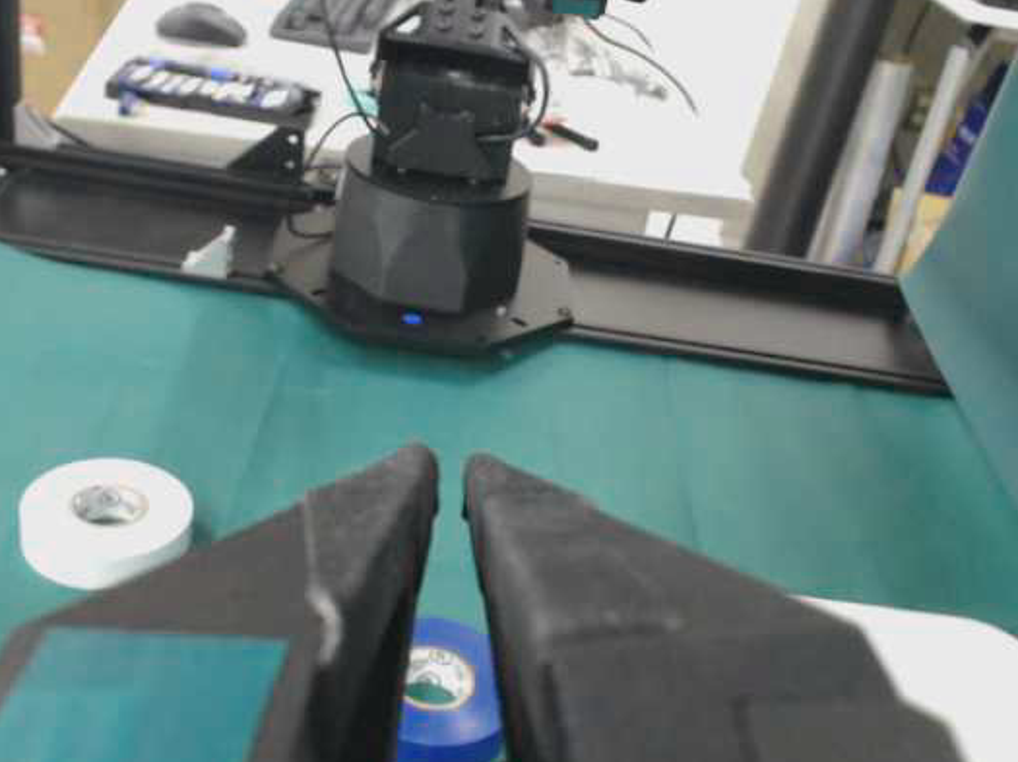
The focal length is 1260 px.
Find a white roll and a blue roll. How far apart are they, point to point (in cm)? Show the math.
White roll: pixel (105, 522), depth ≈ 58.9 cm
Blue roll: pixel (448, 728), depth ≈ 49.4 cm
Difference across the image ≈ 17.9 cm
Depth difference = 58.9 - 49.4 = 9.5 cm
Total distance = √(difference across the image² + depth difference²) = √(17.9² + 9.5²) = 20.3 cm
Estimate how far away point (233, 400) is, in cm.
70.5
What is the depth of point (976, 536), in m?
0.722
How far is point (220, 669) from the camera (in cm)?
8.3
